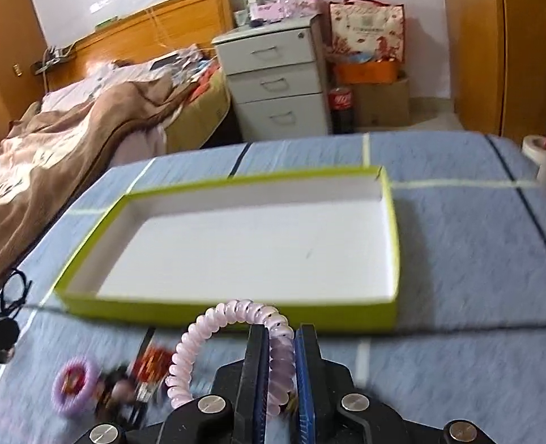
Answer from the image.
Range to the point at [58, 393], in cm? 19.9 cm
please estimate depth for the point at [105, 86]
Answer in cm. 152.9 cm
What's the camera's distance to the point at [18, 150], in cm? 118.4 cm
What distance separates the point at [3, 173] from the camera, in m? 1.057 m
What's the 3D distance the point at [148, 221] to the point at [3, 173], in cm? 116.5 cm
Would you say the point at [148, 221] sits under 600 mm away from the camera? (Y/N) Y
